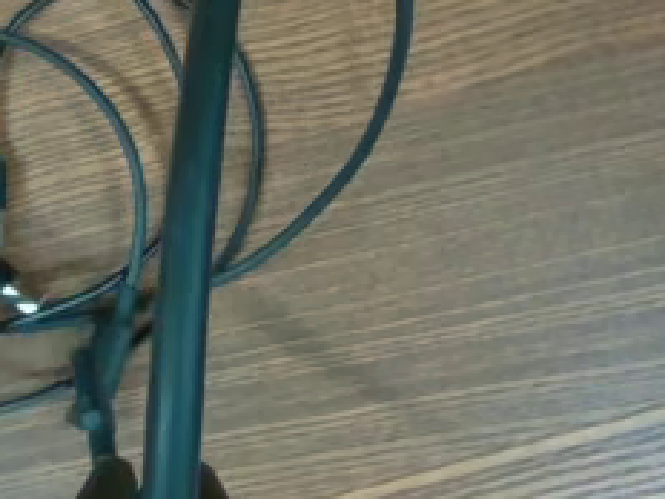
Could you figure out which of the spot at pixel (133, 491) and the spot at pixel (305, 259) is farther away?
The spot at pixel (305, 259)
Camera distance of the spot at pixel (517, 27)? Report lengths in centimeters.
32.8 centimetres
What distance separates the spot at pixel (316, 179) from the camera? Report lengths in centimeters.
32.0 centimetres
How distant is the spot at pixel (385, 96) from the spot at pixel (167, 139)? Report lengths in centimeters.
7.6 centimetres
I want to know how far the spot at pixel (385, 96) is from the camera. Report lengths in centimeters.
32.2 centimetres
